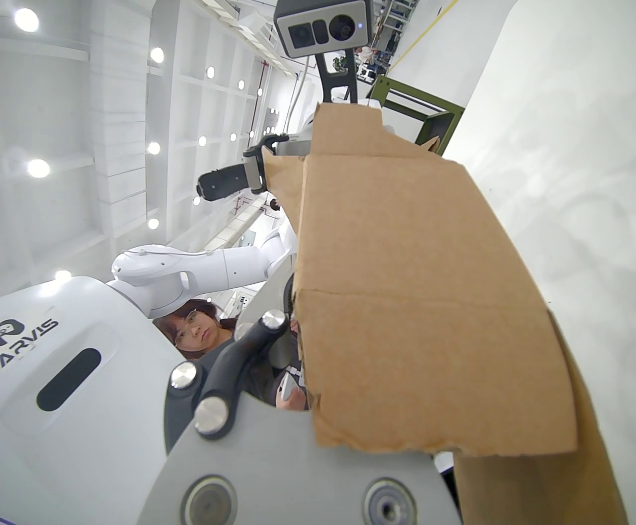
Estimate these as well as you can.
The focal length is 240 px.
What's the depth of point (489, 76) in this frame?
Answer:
That's 0.409 meters.
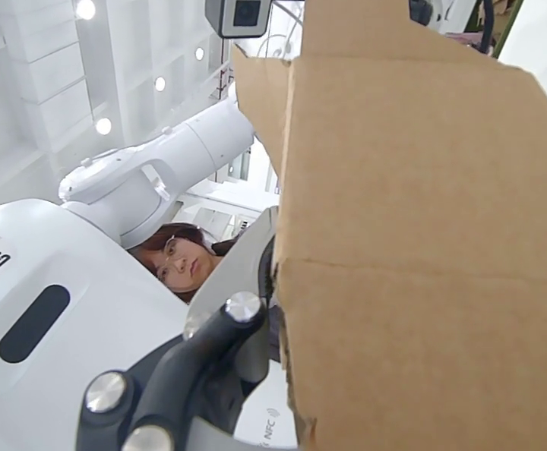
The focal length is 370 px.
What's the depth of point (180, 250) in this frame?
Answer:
That's 0.928 meters.
